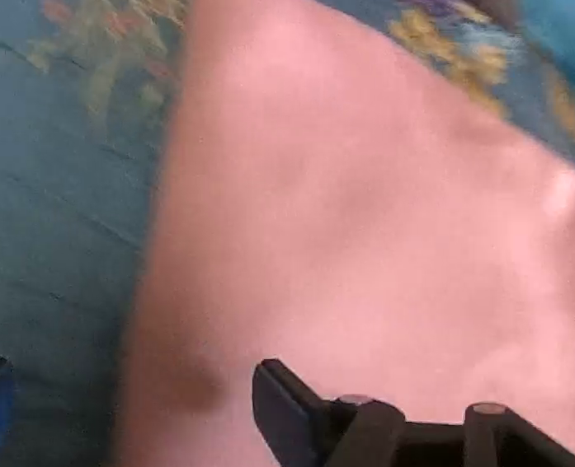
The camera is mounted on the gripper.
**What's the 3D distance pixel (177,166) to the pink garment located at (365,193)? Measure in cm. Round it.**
Approximately 9 cm.

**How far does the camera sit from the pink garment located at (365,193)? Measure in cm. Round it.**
Close to 26 cm.

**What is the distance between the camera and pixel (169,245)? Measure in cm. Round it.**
I'd say 20 cm.

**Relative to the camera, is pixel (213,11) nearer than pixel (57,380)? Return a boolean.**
False

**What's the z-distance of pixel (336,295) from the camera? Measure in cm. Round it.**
Pixel (336,295) sits about 23 cm away.

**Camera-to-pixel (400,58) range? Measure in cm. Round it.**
32 cm from the camera.

